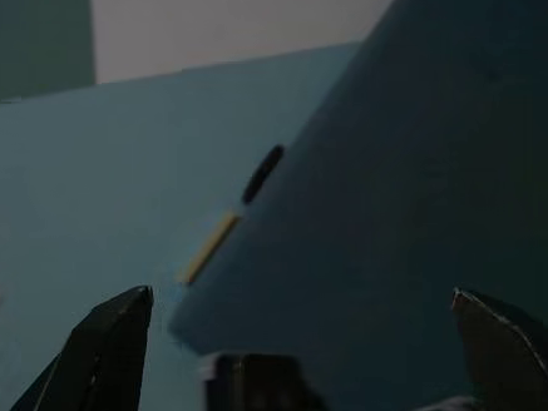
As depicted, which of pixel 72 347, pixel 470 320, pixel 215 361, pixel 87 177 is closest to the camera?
pixel 72 347

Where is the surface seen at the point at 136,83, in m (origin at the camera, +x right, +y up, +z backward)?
(-0.245, 0.214, -0.905)

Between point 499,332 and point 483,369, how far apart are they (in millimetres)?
10

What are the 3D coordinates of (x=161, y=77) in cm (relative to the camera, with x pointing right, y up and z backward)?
(-20.1, 22.6, -91.0)

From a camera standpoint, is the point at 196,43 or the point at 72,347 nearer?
the point at 72,347

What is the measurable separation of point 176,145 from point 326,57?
12.49 inches

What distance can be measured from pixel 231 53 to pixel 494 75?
459mm

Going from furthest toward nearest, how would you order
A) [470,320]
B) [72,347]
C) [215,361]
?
[215,361]
[470,320]
[72,347]

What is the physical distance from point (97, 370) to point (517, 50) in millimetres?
984

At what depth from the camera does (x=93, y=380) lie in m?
0.076

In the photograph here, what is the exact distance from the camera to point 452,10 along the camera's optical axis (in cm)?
90.5

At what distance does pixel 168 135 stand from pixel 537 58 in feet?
2.132

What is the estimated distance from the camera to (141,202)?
847 mm

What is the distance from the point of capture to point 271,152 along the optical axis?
0.865 meters

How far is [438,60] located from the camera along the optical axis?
882 millimetres

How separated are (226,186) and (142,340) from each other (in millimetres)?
762

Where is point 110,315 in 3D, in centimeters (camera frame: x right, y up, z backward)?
(-3.0, -2.0, -9.1)

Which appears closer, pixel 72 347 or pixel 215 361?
pixel 72 347

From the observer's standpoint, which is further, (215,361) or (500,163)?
(500,163)

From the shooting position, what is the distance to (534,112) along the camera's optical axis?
884mm

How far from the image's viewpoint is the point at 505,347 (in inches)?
3.59

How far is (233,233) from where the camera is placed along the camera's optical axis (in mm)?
738

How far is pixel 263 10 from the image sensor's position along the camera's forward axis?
0.967 metres
